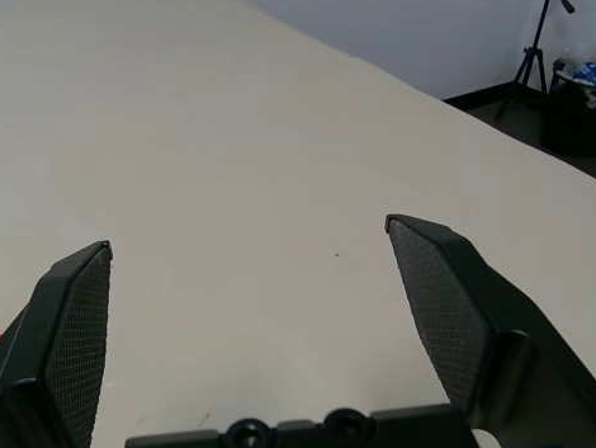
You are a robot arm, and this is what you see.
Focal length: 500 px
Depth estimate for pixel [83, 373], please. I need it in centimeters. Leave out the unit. 9.7
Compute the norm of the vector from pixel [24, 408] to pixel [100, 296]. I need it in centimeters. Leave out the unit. 3.9
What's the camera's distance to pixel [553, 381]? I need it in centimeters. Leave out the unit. 8.0
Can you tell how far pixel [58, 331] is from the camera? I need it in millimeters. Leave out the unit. 87
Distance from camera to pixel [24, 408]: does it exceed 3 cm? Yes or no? Yes.
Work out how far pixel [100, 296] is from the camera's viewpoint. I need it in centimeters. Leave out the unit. 11.4
